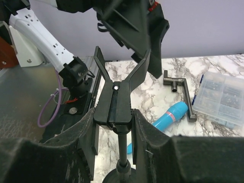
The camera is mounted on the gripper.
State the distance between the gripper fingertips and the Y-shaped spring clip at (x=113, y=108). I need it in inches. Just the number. 0.8
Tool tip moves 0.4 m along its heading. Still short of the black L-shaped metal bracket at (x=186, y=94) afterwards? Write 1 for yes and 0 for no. 0
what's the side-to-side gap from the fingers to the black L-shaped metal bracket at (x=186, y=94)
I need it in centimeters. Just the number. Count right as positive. 22.6
